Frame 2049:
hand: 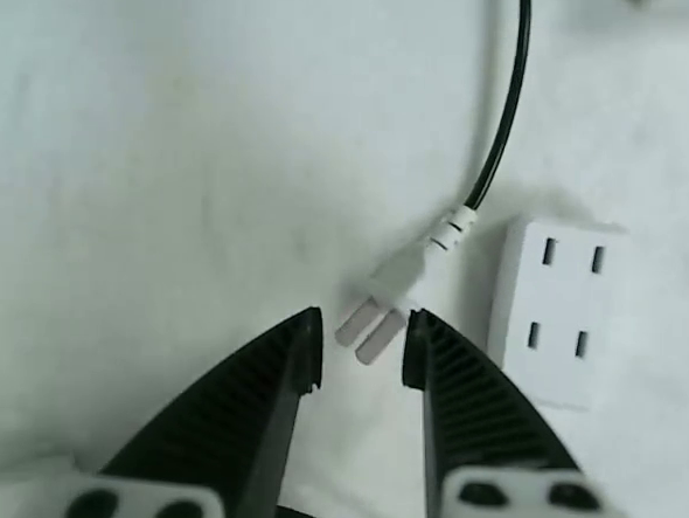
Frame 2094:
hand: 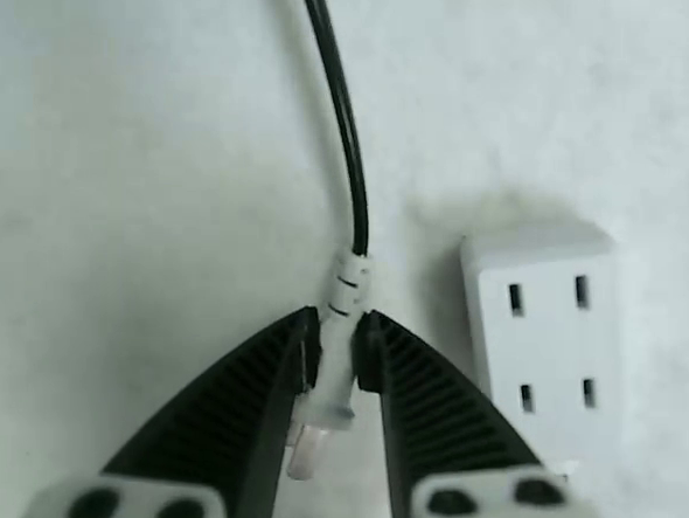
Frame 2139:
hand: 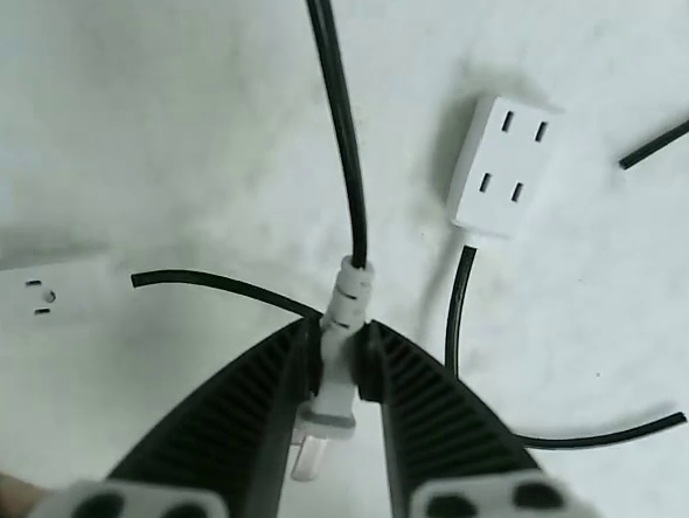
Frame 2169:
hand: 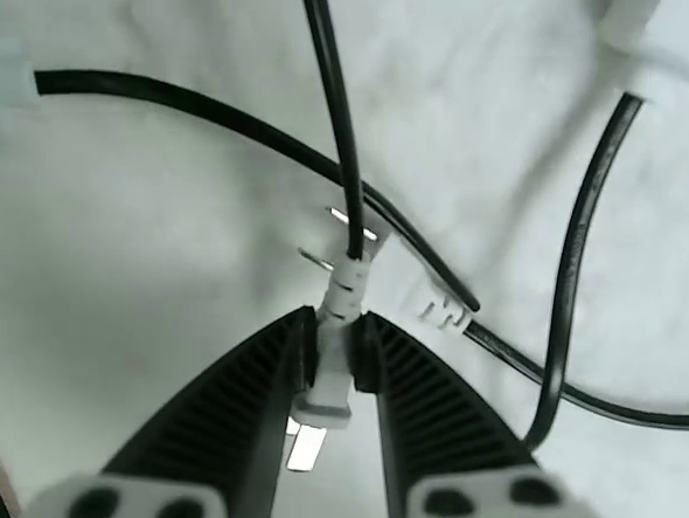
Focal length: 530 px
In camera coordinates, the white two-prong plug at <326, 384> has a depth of 13.0 cm.
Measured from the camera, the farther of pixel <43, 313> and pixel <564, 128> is pixel <43, 313>.
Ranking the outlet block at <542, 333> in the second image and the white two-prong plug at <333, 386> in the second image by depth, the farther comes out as the white two-prong plug.
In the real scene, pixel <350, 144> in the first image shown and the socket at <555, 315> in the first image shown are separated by 7.9 cm, point to point.
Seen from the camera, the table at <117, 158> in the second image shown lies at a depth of 13.0 cm.
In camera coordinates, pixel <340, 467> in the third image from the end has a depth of 14.5 cm.
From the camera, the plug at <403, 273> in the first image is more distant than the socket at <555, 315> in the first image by 2.9 cm.
